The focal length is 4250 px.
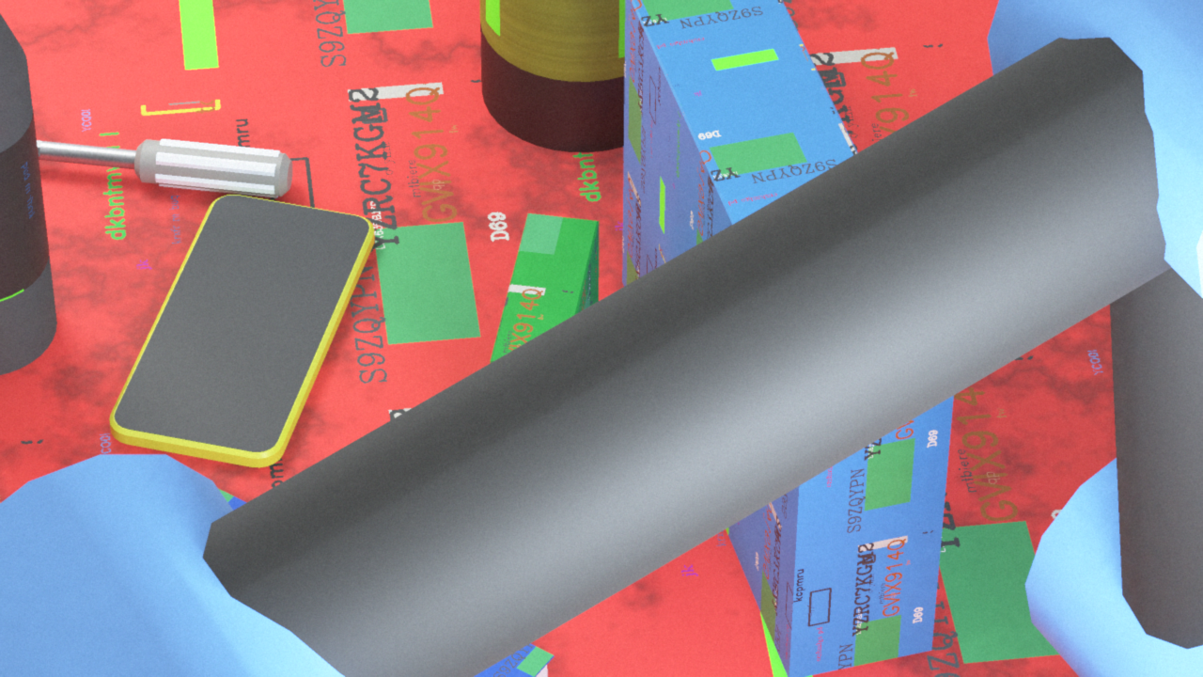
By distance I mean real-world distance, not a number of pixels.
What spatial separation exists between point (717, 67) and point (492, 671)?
0.248m

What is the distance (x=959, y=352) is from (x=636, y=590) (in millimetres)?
521

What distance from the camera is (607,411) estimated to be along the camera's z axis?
1.118 meters

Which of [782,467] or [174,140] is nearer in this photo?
[782,467]

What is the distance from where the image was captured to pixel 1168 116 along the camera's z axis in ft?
3.740

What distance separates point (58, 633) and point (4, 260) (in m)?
0.617

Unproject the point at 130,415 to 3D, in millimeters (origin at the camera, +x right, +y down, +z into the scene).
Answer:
(-189, 31, 1705)

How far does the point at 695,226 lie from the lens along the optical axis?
5.336 ft

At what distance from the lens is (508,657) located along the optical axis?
5.224 ft

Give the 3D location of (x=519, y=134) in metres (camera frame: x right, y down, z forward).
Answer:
(-0.036, -0.088, 1.841)

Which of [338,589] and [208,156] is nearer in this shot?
[338,589]

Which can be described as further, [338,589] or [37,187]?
[37,187]

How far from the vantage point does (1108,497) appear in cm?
135.4

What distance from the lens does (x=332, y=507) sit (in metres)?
1.113

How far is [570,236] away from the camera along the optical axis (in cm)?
169.1

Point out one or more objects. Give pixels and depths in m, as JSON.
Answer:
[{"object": "phone", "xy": [243, 331], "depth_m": 1.741}]

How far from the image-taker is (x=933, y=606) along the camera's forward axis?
1608 millimetres

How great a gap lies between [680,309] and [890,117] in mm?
737
